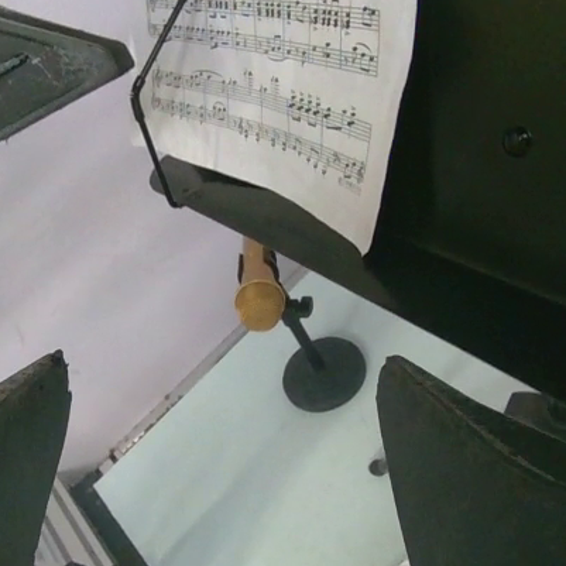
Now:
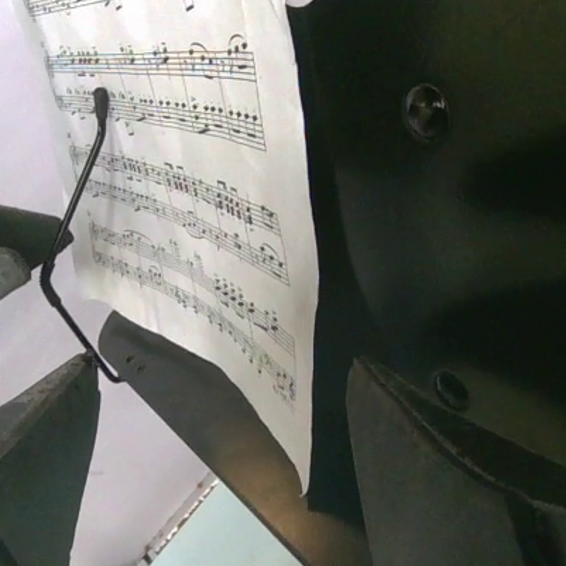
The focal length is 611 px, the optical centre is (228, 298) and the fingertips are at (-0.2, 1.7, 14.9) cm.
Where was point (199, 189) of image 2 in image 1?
[294, 11]
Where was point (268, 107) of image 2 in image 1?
out of view
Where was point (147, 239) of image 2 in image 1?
[218, 75]
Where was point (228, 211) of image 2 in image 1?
[323, 23]
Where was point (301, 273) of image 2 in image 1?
[392, 61]
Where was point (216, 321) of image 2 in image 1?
[281, 141]
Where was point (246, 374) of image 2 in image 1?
[307, 182]
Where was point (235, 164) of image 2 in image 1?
out of view
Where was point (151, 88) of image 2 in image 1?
out of view
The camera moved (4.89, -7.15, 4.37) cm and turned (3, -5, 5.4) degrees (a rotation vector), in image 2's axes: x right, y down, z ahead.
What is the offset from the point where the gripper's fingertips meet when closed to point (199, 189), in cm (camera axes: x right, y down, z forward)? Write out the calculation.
Match in image 1: (294, 11)
Lens distortion: small
Corrected for the turn = (294, 11) rotated by (-3, 5, -5.4) degrees = (321, 39)
Parallax in y = 39 - 189 = -150 px
Pixels from centre = 39 - 298 = -259 px
Depth = (focal length × move down - pixels from centre × move ahead) / parallax = (611 × (-7.15) - (-259) × 4.37) / (-150) = (-4368.65 - (-1131.83)) / (-150) = -3236.82 / (-150) = 21.6 cm
Right of the camera = (x - centre x) × depth / focal length = (199 - 228) × 21.6 / 611 = -1.0 cm
Down from the camera = (y - centre y) × depth / focal length = (189 - 298) × 21.6 / 611 = -3.9 cm
From the fingertips = (right, down, depth) - fingertips = (-1.0, -3.9, 21.6) - (-0.2, 1.7, 14.9) = (-0.8, -5.6, 6.7) cm
If I closed now, would that point be between the fingertips? no
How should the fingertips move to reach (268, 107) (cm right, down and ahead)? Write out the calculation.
Match in image 1: out of view, so can't triangulate
Estimated depth ≈ 15.1 cm
Right of the camera = (x - centre x) × depth / focal length = (268 - 228) × 15.1 / 611 = 1.0 cm
Down from the camera = (y - centre y) × depth / focal length = (107 - 298) × 15.1 / 611 = -4.7 cm
From the fingertips = (right, down, depth) - fingertips = (1.0, -4.7, 15.1) - (-0.2, 1.7, 14.9) = (1.2, -6.4, 0.2) cm
If I closed now, would that point be between the fingertips? no
